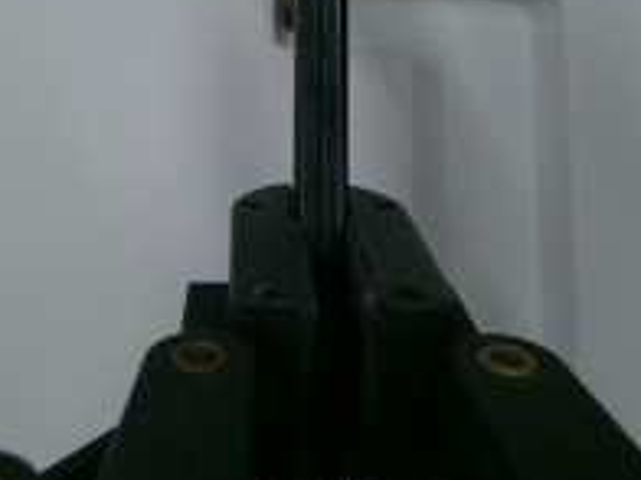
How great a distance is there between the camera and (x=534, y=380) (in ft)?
0.238

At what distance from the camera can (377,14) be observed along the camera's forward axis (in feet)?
0.550

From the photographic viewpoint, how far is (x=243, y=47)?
0.166 metres

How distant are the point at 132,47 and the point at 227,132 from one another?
3.1 cm

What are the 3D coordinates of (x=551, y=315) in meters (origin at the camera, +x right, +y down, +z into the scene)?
(0.052, 0.017, 0.172)

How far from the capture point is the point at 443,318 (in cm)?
7.8

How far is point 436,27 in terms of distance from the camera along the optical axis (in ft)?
0.554

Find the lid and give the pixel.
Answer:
[37, 125]

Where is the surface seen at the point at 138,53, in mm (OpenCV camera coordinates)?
(-44, -45, 165)

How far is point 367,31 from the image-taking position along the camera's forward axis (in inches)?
6.58

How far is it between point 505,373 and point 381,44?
0.111m

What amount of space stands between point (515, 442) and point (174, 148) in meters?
0.118

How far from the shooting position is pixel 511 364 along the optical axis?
7.6cm

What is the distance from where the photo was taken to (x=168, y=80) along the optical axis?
0.540 feet
